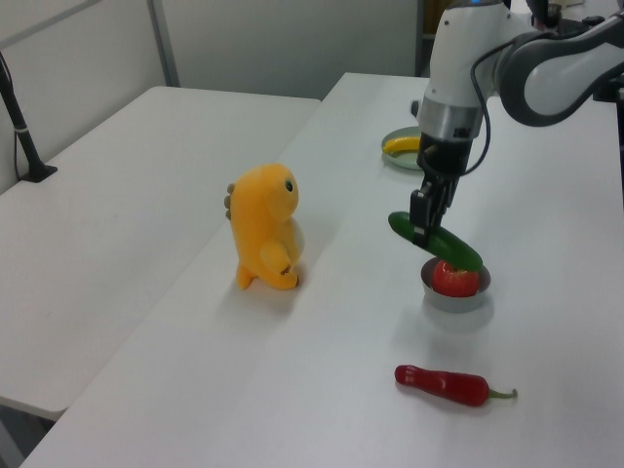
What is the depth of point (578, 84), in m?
0.703
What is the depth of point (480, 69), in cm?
78.6
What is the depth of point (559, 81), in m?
0.698
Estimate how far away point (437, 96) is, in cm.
81.5
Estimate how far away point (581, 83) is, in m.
0.704
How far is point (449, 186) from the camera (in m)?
0.907
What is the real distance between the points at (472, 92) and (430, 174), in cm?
13.0
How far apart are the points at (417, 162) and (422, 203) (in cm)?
6.7
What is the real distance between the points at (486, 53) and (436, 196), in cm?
21.6
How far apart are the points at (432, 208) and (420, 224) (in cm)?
3.2
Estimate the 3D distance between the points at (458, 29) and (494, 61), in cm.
7.1
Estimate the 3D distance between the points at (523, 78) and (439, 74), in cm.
12.9
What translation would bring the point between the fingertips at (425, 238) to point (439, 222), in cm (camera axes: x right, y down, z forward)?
2.2, -2.5, 0.2
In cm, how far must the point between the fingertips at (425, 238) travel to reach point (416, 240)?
3.7
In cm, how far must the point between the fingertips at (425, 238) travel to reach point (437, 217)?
3.8
